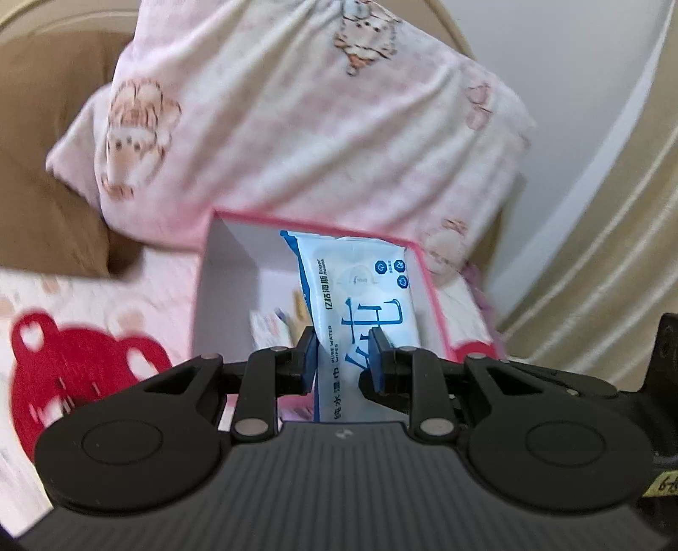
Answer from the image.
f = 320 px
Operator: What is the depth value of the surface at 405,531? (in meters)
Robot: 0.035 meters
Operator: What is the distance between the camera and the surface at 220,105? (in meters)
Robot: 0.297 meters
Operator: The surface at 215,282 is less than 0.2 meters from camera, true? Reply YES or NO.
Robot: NO
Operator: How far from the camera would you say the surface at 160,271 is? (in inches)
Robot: 15.3 inches
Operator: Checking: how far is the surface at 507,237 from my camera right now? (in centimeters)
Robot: 88.8 centimeters
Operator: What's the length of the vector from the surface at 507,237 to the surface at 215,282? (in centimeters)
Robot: 84.6 centimeters
